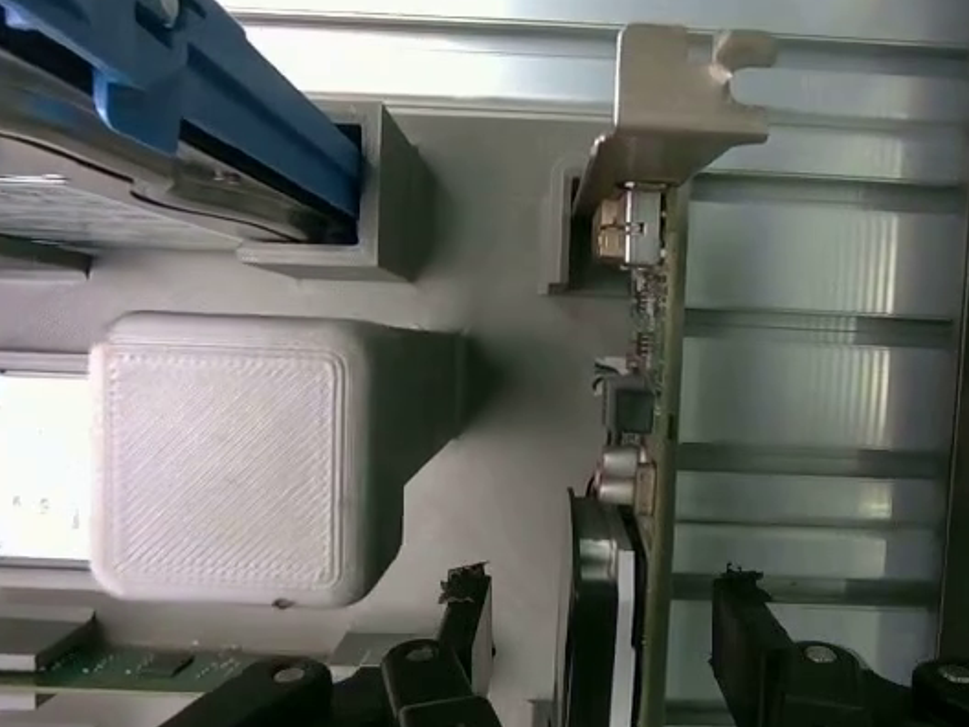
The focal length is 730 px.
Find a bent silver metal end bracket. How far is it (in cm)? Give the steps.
Location: (674, 103)
Opposite edges: (614, 119), (768, 133)
Size in the image = √((768 - 614)² + (133 - 119)²) = 155 px
Actual size ≈ 1.9 cm
Depth = focal length × actual size / size in the image = 730 × 1.9 / 155 = 8.9 cm
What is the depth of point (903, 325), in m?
0.212
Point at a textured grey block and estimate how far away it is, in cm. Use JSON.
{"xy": [226, 461], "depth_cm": 6.8}
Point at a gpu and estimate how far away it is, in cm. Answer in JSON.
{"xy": [648, 390], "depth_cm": 13.6}
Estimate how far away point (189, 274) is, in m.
0.206
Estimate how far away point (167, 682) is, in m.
0.190
